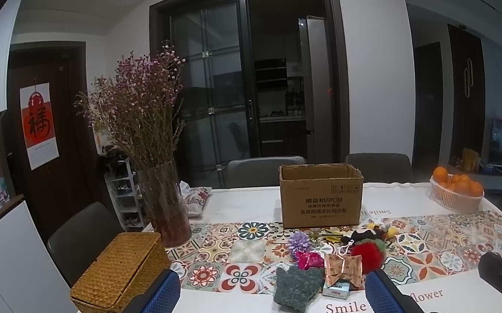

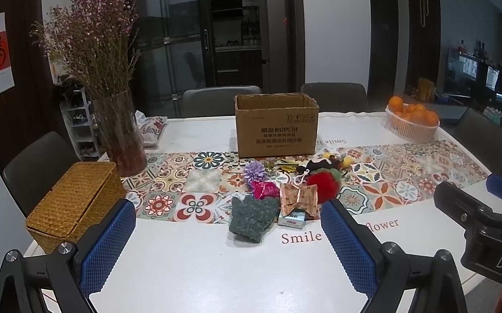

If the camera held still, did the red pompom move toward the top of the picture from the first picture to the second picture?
yes

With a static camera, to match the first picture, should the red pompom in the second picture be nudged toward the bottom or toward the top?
toward the bottom

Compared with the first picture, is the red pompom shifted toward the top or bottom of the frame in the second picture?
top

